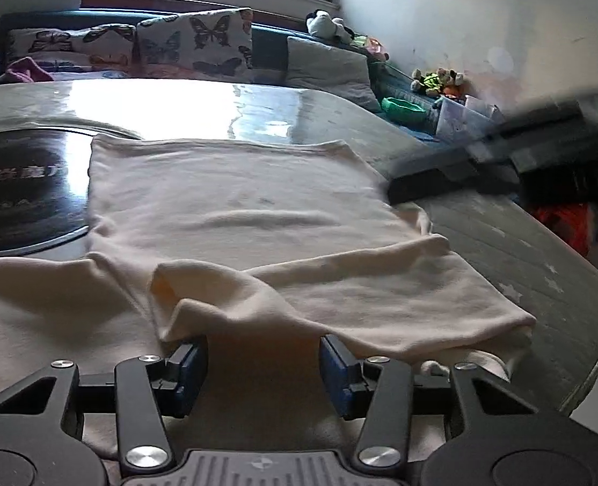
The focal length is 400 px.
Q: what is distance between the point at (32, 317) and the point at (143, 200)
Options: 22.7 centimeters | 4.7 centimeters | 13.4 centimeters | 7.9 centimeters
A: 13.4 centimeters
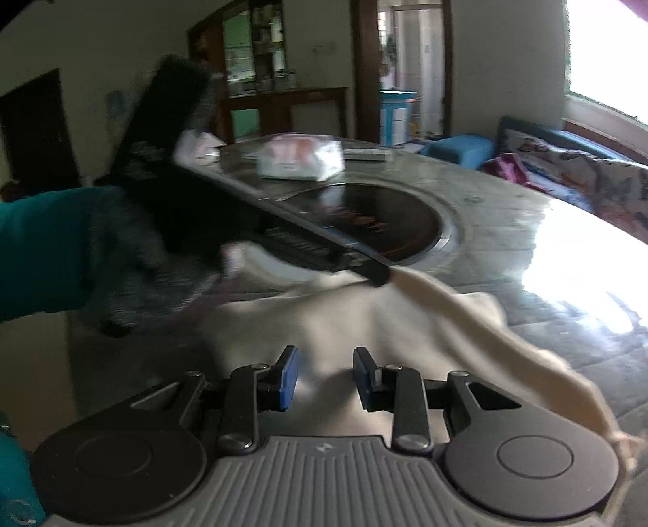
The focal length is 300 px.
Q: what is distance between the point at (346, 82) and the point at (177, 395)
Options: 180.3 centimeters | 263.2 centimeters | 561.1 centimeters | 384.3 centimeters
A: 263.2 centimeters
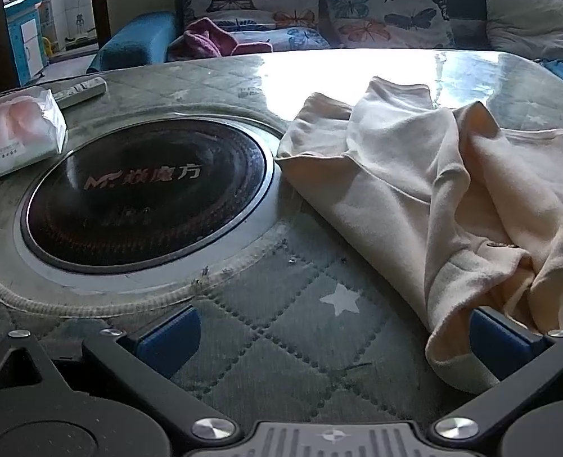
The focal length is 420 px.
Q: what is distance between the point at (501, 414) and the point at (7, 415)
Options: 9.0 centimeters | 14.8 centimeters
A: 9.0 centimeters
